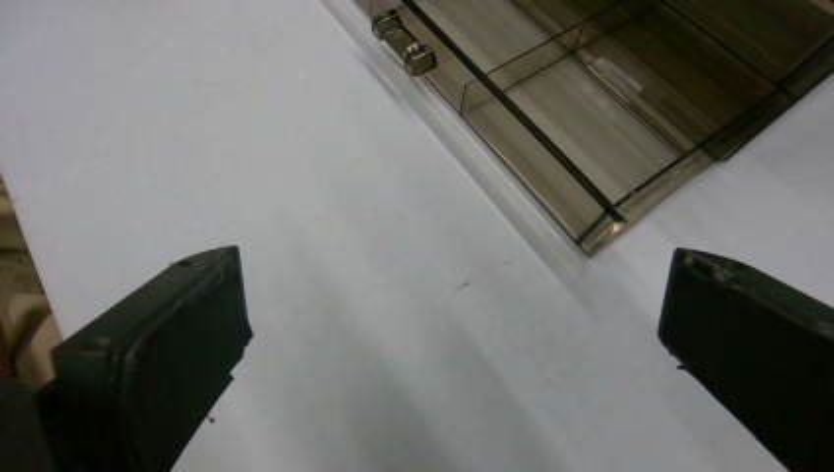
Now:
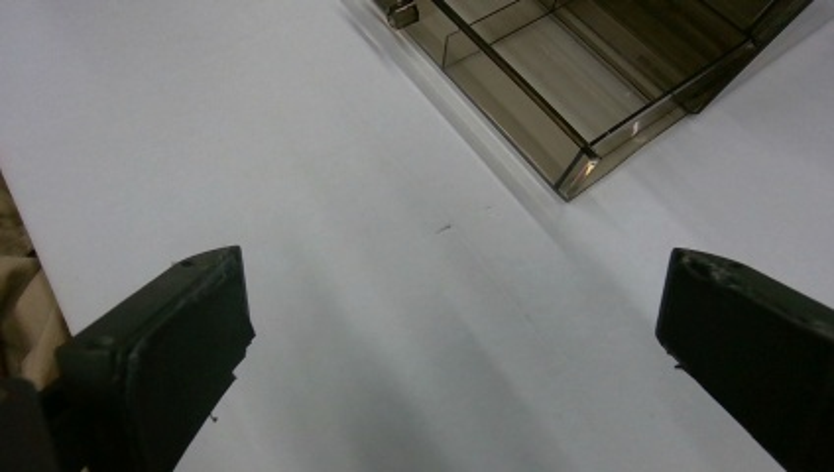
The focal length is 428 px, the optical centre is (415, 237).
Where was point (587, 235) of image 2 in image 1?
[610, 292]
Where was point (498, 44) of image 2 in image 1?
[517, 87]
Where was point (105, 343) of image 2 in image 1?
on the gripper
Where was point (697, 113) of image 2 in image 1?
[725, 160]
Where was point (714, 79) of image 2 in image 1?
[744, 128]
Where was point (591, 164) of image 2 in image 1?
[616, 225]
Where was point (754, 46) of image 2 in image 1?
[787, 98]
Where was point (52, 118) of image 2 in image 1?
[70, 169]
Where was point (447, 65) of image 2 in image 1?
[465, 111]
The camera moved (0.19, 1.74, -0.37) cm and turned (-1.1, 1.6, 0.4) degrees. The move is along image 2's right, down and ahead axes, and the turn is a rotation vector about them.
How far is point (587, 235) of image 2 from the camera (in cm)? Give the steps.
Match in image 1: (610, 292)
Lens distortion: small
With the camera's turn undone = (610, 292) rotated by (1.1, -1.6, -0.4) degrees = (596, 282)
Parallax in y = 282 − 235 = 47 px
Pixels from centre = 282 − 237 = 45 px
Depth = (focal length × move down − pixels from centre × move ahead) ÷ parallax = (428 × 1.74 − 45 × (-0.37)) ÷ 47 = (744.72 − (-16.65)) ÷ 47 = 761.37 ÷ 47 = 16.2 cm
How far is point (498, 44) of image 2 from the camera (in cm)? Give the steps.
Match in image 1: (517, 87)
Lens distortion: small
With the camera's turn undone = (517, 87) rotated by (1.1, -1.6, -0.4) degrees = (504, 78)
Parallax in y = 78 − 44 = 34 px
Pixels from centre = 78 − 237 = -159 px
Depth = (focal length × move down − pixels from centre × move ahead) ÷ parallax = (428 × 1.74 − (-159) × (-0.37)) ÷ 34 = (744.72 − 58.83) ÷ 34 = 685.89 ÷ 34 = 20.2 cm
